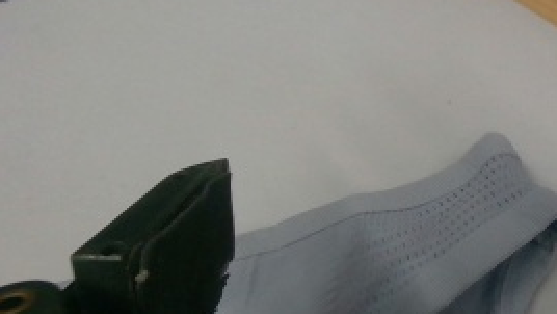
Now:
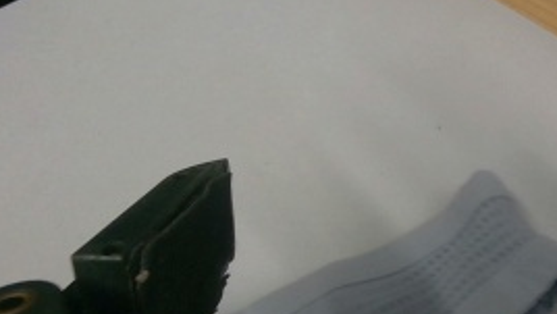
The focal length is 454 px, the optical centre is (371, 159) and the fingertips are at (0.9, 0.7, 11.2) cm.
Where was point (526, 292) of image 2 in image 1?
[525, 229]
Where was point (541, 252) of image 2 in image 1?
[541, 200]
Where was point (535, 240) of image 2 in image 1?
[536, 190]
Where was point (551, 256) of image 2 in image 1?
[550, 203]
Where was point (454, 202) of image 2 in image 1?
[465, 156]
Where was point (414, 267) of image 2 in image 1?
[427, 205]
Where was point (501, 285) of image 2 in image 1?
[504, 223]
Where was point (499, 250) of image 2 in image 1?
[504, 196]
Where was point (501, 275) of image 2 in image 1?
[504, 215]
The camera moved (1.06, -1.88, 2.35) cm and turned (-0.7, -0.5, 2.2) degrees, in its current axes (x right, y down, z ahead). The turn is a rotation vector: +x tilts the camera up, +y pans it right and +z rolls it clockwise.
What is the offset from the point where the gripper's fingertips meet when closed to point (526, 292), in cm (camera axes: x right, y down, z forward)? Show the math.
Same point in image 1: (525, 229)
Lens distortion: small
Without the rotation = (525, 229) rotated by (0.7, 0.5, -2.2) degrees = (532, 217)
Parallax in y = 217 - 292 = -75 px
Pixels from centre = 217 - 159 = 58 px
Depth = (focal length · move down - pixels from centre · move ahead) / parallax = (454 · (-1.88) - 58 · 2.35) / (-75) = (-853.52 - 136.3) / (-75) = -989.82 / (-75) = 13.2 cm
Right of the camera = (x - centre x) · depth / focal length = (526 - 371) · 13.2 / 454 = 4.5 cm
Down from the camera = (y - centre y) · depth / focal length = (292 - 159) · 13.2 / 454 = 3.9 cm
From the fingertips = (right, down, depth) - fingertips = (4.5, 3.9, 13.2) - (0.9, 0.7, 11.2) = (3.6, 3.2, 2.0) cm
Between the fingers? no
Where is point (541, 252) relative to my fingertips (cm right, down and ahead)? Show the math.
Same point in image 1: (541, 200)
Lens distortion: small
Without the rotation = (541, 200) rotated by (0.7, 0.5, -2.2) degrees = (547, 188)
Parallax in y = 188 - 252 = -64 px
Pixels from centre = 188 - 159 = 29 px
Depth = (focal length · move down - pixels from centre · move ahead) / parallax = (454 · (-1.88) - 29 · 2.35) / (-64) = (-853.52 - 68.15) / (-64) = -921.67 / (-64) = 14.4 cm
Right of the camera = (x - centre x) · depth / focal length = (541 - 371) · 14.4 / 454 = 5.4 cm
Down from the camera = (y - centre y) · depth / focal length = (252 - 159) · 14.4 / 454 = 2.9 cm
From the fingertips = (right, down, depth) - fingertips = (5.4, 2.9, 14.4) - (0.9, 0.7, 11.2) = (4.5, 2.2, 3.2) cm
Between the fingers? no
